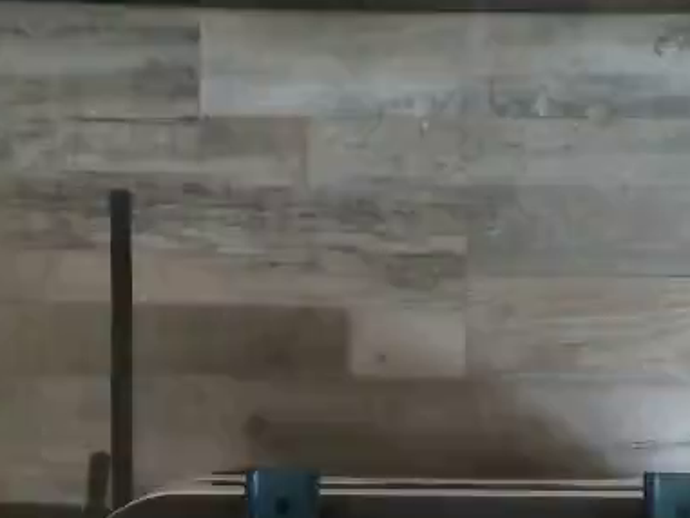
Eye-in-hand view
What's the distance to the point at (95,93) from the camera position?
Answer: ~40.4 inches
How far back from the lens is the point at (51,401)?
Answer: ~39.7 inches
Give the depth of the point at (428,430) relative to the camera.
Answer: ~38.5 inches
